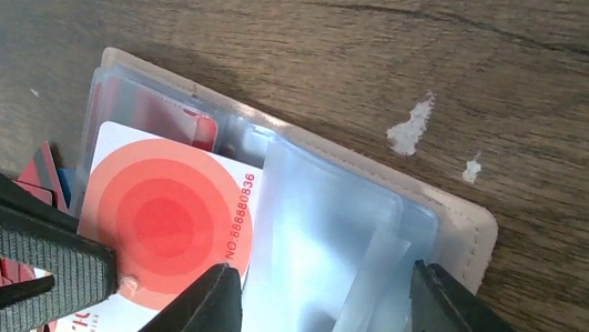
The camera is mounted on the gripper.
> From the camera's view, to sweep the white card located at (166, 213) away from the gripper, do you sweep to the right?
No.
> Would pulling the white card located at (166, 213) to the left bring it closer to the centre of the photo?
No.
